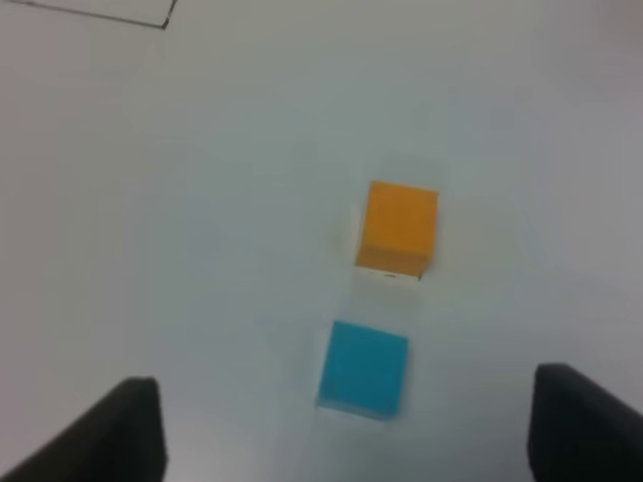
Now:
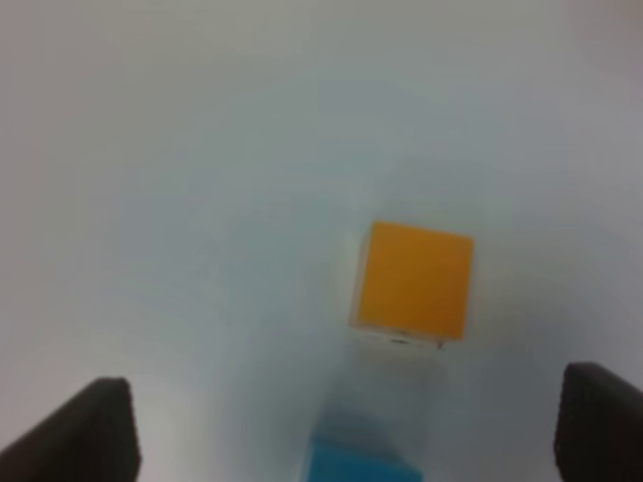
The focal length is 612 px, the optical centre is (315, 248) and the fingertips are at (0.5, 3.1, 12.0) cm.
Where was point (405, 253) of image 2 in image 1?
[392, 200]
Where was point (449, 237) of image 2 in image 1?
[422, 191]
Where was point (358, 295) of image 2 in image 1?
[360, 232]
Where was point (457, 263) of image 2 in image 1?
[427, 207]
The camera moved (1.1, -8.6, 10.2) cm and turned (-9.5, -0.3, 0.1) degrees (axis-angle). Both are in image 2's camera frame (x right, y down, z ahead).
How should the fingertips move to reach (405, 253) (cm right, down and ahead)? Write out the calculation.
Same point in image 1: (392, 200)
Lens distortion: small
With the camera's turn undone = (392, 200) rotated by (9.5, 0.3, -0.1) degrees = (397, 95)
Parallax in y = 95 - 253 = -158 px
Pixels from centre = 95 - 248 = -153 px
Depth = (focal length * move down - pixels from centre * move ahead) / parallax = (612 * (-8.6) - (-153) * 10.2) / (-158) = (-5263.2 - (-1560.6)) / (-158) = -3702.6 / (-158) = 23.4 cm
Right of the camera = (x - centre x) * depth / focal length = (405 - 315) * 23.4 / 612 = 3.4 cm
Down from the camera = (y - centre y) * depth / focal length = (253 - 248) * 23.4 / 612 = 0.2 cm
From the fingertips = (right, down, depth) - fingertips = (3.4, 0.2, 23.4) - (0.5, 3.1, 12.0) = (2.9, -2.9, 11.4) cm
If I closed now, would that point be between the fingertips? no
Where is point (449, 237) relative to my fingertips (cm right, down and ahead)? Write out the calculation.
Same point in image 1: (422, 191)
Lens distortion: small
With the camera's turn undone = (422, 191) rotated by (9.5, 0.3, -0.1) degrees = (428, 86)
Parallax in y = 86 - 237 = -151 px
Pixels from centre = 86 - 248 = -162 px
Depth = (focal length * move down - pixels from centre * move ahead) / parallax = (612 * (-8.6) - (-162) * 10.2) / (-151) = (-5263.2 - (-1652.4)) / (-151) = -3610.8 / (-151) = 23.9 cm
Right of the camera = (x - centre x) * depth / focal length = (449 - 315) * 23.9 / 612 = 5.2 cm
Down from the camera = (y - centre y) * depth / focal length = (237 - 248) * 23.9 / 612 = -0.4 cm
From the fingertips = (right, down, depth) - fingertips = (5.2, -0.4, 23.9) - (0.5, 3.1, 12.0) = (4.7, -3.5, 11.9) cm
If I closed now, would that point be between the fingertips? no
